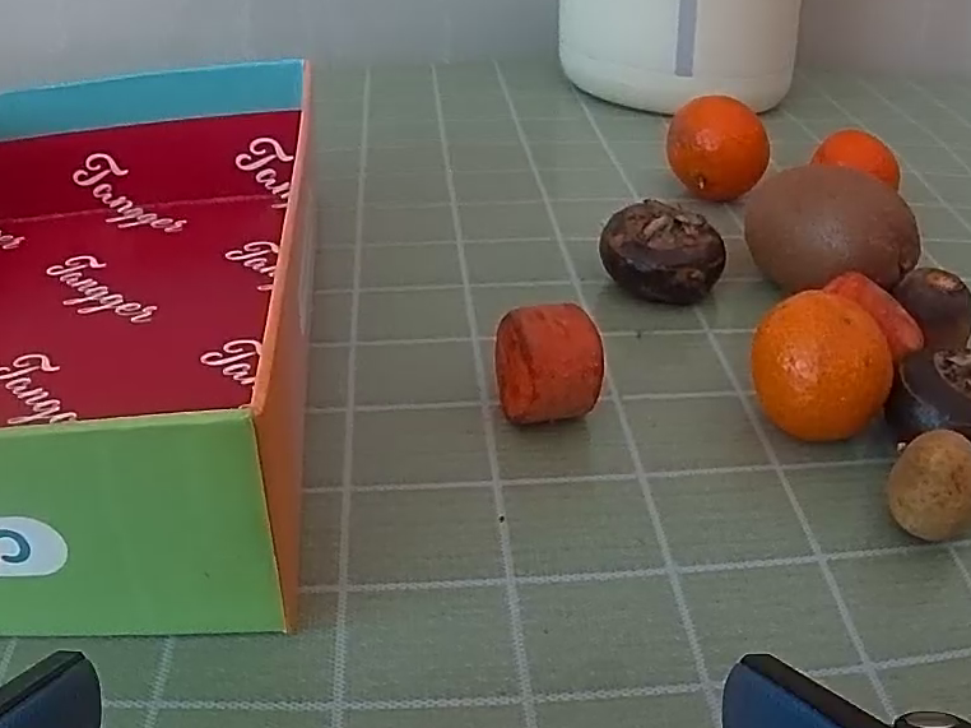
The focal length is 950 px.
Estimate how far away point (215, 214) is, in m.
0.369
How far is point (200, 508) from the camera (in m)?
0.171
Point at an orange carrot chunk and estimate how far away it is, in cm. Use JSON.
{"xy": [546, 348], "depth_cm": 23.5}
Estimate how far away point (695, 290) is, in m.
0.295
